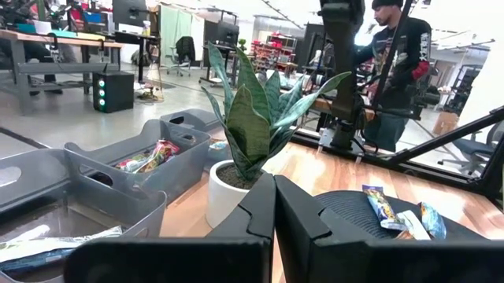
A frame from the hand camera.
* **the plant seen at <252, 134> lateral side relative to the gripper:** left
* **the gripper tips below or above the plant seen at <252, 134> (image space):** below
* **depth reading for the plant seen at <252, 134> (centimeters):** 31.8
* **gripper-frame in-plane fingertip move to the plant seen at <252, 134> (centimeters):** left: 1.3, down: 4.2
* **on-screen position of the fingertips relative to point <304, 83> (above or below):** below
